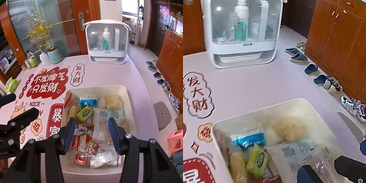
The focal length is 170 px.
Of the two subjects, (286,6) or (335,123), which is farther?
(286,6)

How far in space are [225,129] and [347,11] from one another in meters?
1.826

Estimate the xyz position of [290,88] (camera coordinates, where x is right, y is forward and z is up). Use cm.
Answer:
(5.2, 57.2, 1.0)

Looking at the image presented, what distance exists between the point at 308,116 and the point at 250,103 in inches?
6.75

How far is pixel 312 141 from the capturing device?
41.0cm

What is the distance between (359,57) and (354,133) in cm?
103.6

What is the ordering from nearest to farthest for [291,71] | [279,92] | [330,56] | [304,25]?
[279,92] → [291,71] → [330,56] → [304,25]

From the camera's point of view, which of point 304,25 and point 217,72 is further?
point 304,25

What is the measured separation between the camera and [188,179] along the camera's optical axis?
0.932ft

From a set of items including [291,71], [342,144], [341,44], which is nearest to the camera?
[342,144]

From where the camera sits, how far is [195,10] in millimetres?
548

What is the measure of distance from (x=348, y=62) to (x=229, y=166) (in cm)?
181.5

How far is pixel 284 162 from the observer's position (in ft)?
1.065

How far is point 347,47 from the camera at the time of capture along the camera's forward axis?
1733 mm

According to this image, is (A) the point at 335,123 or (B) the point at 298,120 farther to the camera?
(A) the point at 335,123

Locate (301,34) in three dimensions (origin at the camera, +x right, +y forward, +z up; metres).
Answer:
(0.523, 2.979, 1.043)

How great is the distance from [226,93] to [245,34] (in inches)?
8.33

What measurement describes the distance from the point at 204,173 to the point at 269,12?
1.656 feet

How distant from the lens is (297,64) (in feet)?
6.907

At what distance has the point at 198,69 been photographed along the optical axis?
559 mm

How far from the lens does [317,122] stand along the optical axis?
1.271 feet

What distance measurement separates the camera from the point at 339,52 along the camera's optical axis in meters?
1.852

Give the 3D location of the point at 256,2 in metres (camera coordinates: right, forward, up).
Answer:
(-0.040, 0.503, 0.293)
